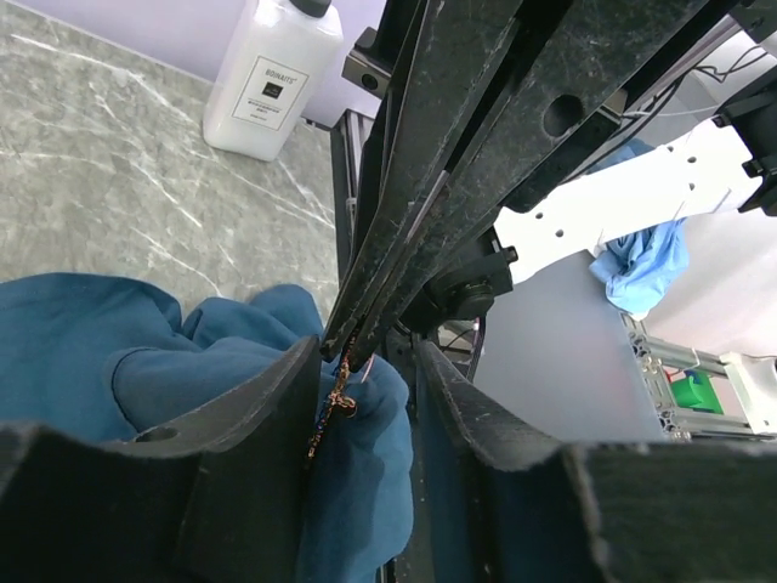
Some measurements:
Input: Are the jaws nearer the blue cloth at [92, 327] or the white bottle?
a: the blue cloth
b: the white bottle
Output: a
